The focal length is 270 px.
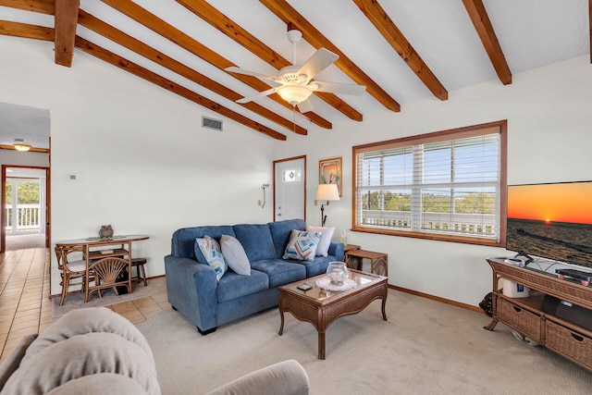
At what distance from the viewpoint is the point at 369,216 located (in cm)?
434

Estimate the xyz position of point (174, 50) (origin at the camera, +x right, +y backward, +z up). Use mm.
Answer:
(-1511, -3400, 1828)

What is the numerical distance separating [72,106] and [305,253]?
3.72 meters

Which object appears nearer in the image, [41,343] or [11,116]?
[41,343]

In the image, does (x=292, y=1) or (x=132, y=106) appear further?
(x=132, y=106)

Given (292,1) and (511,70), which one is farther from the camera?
(511,70)

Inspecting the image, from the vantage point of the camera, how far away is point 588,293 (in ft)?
6.09

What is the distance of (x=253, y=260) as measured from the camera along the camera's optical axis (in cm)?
348

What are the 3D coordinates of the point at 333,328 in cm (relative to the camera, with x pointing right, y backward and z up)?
(37, -268, -129)

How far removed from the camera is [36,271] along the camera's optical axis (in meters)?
4.65

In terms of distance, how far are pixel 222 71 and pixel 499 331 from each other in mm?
4351

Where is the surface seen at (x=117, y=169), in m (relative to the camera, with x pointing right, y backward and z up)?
(-2.67, -4.10, 0.42)

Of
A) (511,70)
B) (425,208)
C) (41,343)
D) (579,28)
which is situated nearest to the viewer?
(41,343)

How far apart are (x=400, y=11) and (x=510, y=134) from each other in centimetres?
179

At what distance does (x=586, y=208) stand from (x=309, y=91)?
2.38 metres

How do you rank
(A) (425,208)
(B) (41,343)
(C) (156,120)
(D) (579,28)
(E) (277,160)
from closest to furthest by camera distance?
(B) (41,343), (D) (579,28), (A) (425,208), (C) (156,120), (E) (277,160)

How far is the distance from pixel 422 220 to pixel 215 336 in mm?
2911

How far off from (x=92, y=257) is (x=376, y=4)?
417 cm

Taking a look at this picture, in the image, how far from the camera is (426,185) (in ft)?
12.0

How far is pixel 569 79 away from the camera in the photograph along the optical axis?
8.48 ft

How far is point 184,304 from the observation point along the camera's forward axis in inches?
109

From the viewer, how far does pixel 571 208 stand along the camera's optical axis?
214 centimetres

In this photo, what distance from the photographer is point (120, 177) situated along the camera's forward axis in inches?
163
